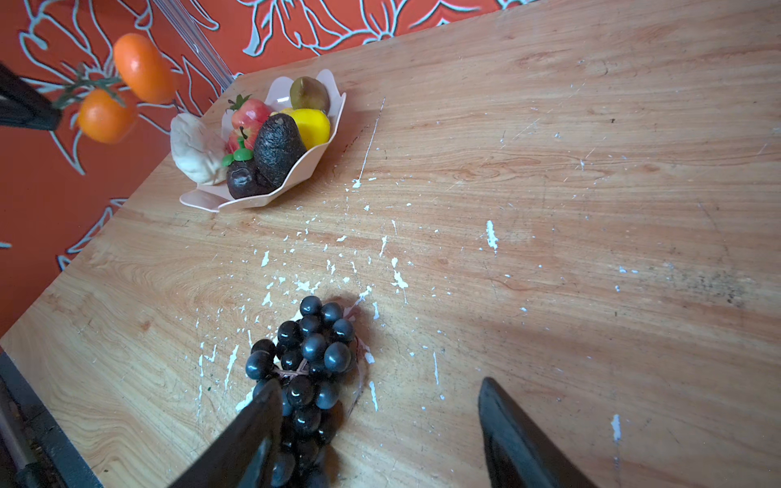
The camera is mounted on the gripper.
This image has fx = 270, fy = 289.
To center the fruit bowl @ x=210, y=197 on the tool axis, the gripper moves 23.6 centimetres to the left and 3.2 centimetres down.
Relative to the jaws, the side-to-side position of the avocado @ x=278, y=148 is 11.4 centimetres to the left.
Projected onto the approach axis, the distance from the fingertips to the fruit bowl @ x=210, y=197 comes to 29.0 centimetres.
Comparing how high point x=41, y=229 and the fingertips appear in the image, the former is higher.
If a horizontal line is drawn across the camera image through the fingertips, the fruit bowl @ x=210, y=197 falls above it.
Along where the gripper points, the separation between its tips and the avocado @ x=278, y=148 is 23.7 centimetres.
